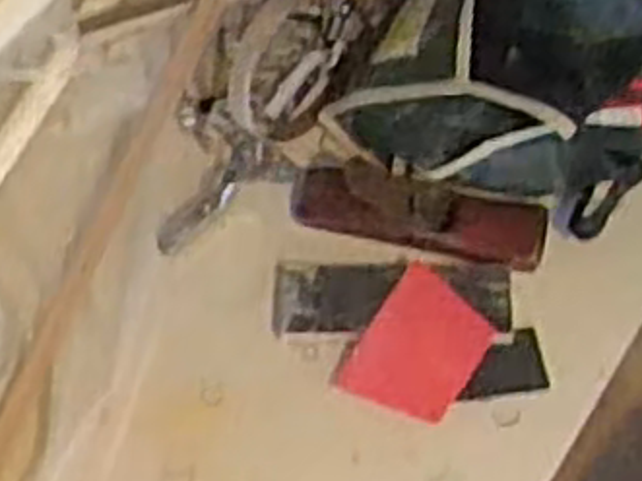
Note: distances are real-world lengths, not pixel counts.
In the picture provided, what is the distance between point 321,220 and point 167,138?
139mm

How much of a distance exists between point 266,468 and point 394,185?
244mm

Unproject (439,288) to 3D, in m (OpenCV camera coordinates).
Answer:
(0.090, 0.036, 1.029)

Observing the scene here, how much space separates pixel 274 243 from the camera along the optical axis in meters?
1.076

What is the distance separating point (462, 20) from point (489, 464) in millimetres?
337

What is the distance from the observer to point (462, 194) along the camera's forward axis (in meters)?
1.067

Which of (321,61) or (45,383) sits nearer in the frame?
(45,383)

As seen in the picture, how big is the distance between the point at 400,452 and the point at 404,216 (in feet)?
0.623

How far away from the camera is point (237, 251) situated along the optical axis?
1.071 meters

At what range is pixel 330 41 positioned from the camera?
3.711ft

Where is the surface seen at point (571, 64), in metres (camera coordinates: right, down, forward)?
(0.193, -0.135, 1.032)

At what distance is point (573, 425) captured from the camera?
100.5cm

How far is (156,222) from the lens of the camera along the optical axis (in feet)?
3.512

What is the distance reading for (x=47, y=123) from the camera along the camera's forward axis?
1.104m

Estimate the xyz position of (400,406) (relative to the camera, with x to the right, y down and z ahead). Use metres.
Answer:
(0.060, 0.125, 1.031)

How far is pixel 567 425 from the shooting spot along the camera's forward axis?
1.005 meters

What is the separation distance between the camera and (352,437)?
101.7 cm

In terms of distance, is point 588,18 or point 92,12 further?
point 92,12

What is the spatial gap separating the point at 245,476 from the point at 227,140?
0.268 meters

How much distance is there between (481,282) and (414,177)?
0.100 meters

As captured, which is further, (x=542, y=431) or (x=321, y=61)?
(x=321, y=61)
